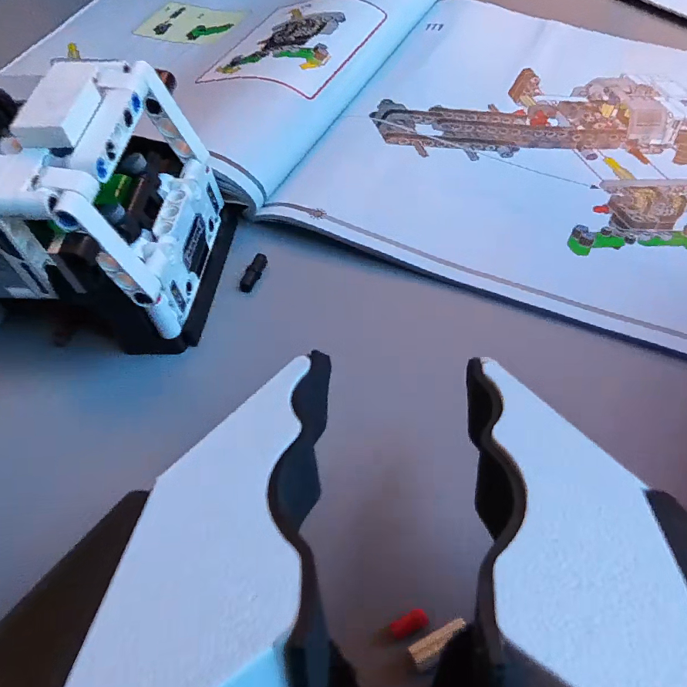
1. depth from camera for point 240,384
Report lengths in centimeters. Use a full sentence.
From where the picture was taken, point 240,384 is about 21.6cm away.
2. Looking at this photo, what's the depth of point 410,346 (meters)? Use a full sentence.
The distance between the lens and point 410,346 is 0.216m.
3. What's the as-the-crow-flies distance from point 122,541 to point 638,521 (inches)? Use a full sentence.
Measured point to point, point 122,541 and point 638,521 are 2.8in apart.
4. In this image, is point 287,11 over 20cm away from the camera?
yes
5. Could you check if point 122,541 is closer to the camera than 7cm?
no
